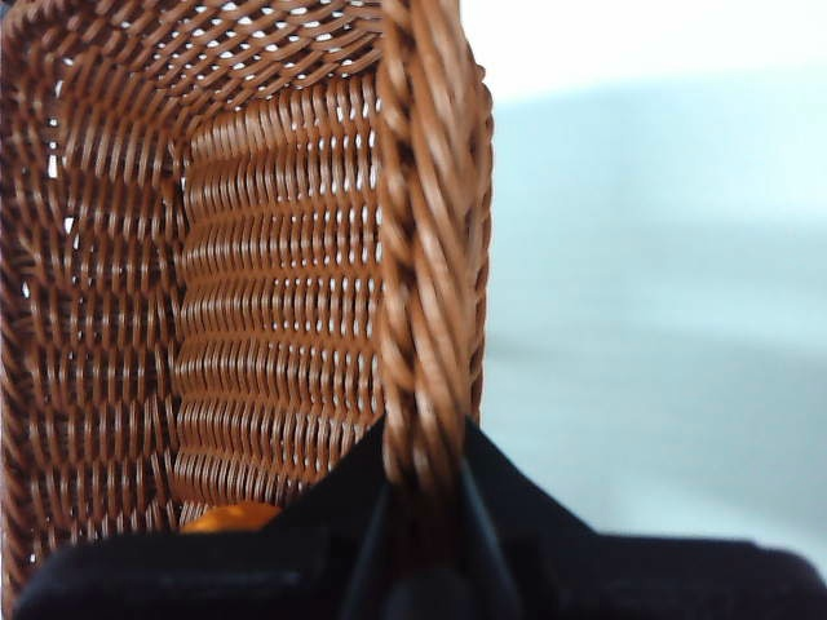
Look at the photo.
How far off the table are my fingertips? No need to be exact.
16cm

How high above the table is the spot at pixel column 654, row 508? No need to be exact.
0cm

